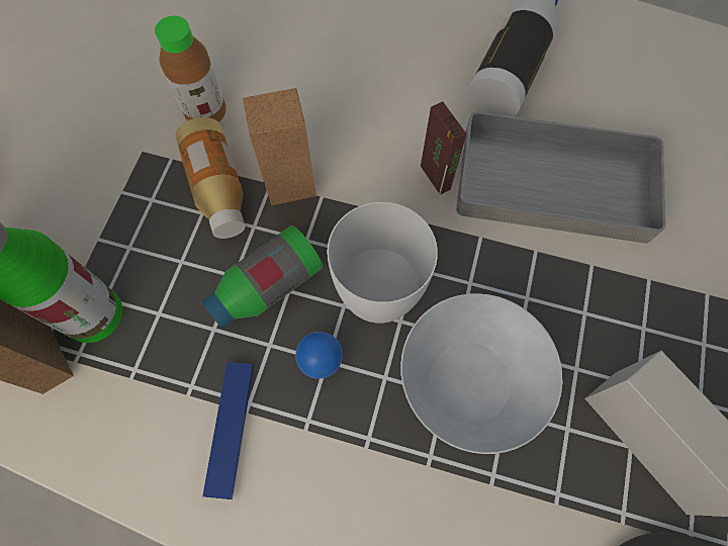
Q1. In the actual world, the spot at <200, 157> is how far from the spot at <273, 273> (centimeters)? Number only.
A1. 14

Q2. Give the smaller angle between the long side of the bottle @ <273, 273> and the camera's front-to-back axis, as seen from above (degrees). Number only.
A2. 51

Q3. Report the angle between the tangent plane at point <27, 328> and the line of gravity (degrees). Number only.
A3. 0

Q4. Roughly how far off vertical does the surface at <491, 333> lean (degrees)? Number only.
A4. 33

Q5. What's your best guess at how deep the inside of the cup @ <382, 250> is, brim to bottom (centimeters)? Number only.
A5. 8

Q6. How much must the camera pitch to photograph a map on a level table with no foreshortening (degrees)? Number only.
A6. 21

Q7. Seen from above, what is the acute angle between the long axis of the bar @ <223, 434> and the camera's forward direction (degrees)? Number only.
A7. 5

